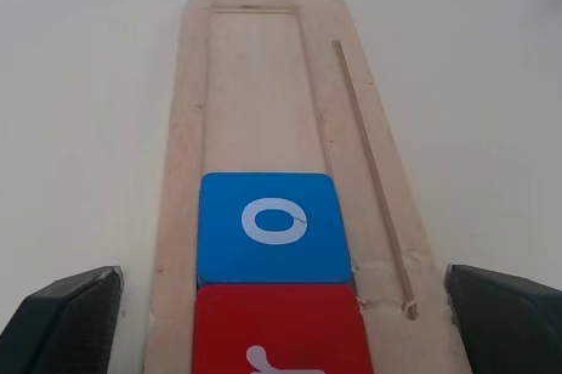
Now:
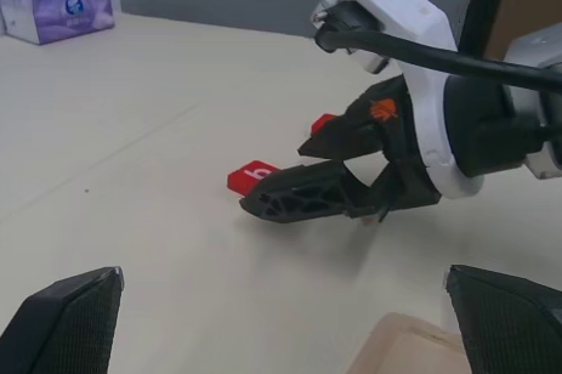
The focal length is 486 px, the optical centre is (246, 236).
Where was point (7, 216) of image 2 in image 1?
out of view
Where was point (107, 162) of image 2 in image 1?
out of view
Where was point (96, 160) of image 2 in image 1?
out of view
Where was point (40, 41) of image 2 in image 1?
out of view
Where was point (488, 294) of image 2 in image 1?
on the gripper
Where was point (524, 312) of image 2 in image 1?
on the gripper
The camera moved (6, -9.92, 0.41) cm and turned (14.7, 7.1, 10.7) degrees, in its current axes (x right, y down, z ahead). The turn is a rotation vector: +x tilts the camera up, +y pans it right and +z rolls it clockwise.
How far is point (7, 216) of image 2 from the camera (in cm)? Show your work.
Same point in image 1: out of view, so can't triangulate
Depth ≈ 31.7 cm
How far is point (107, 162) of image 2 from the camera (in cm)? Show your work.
Same point in image 1: out of view, so can't triangulate
Depth ≈ 38.1 cm
